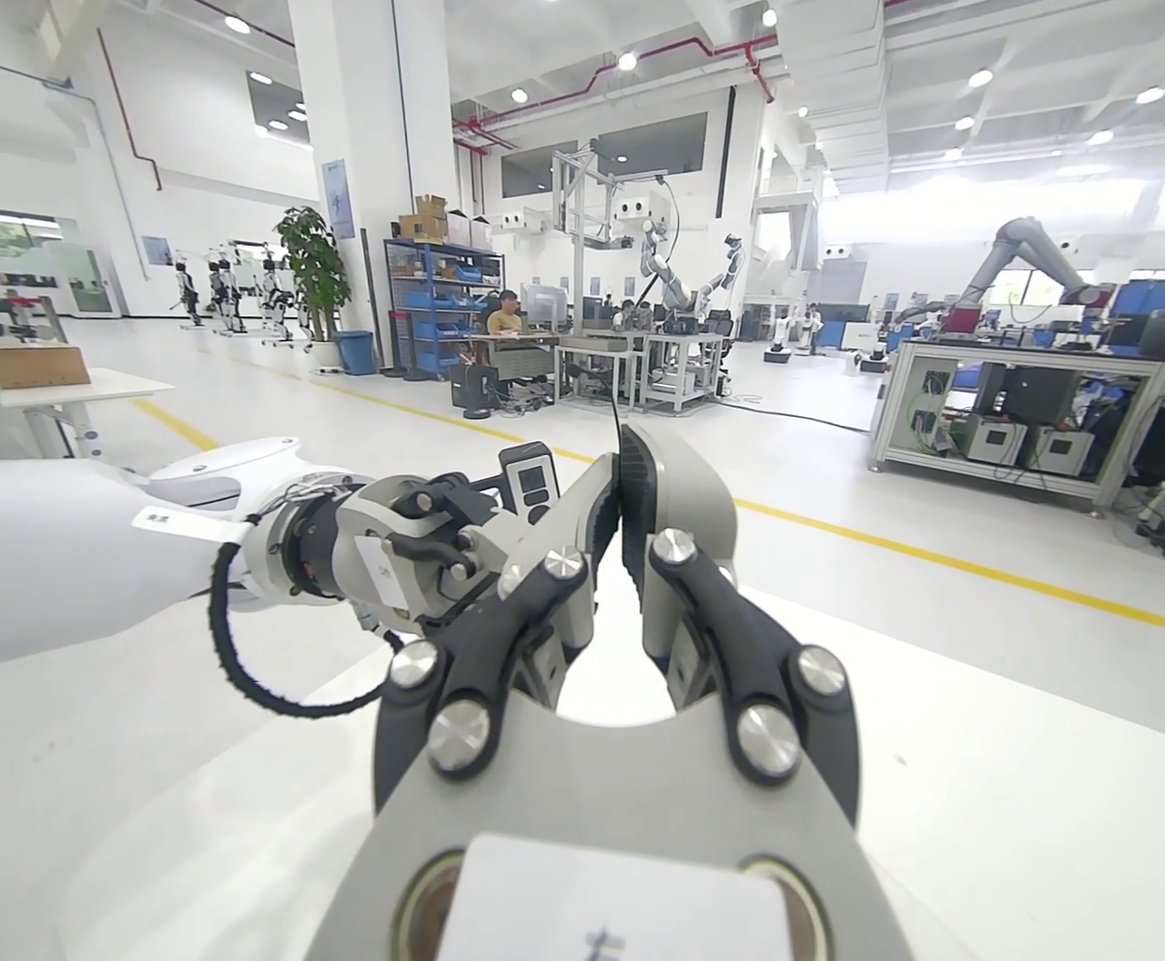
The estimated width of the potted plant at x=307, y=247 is 57cm.
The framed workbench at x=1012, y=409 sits 272cm from the camera.
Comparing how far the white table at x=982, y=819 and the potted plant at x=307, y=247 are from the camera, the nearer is the white table.
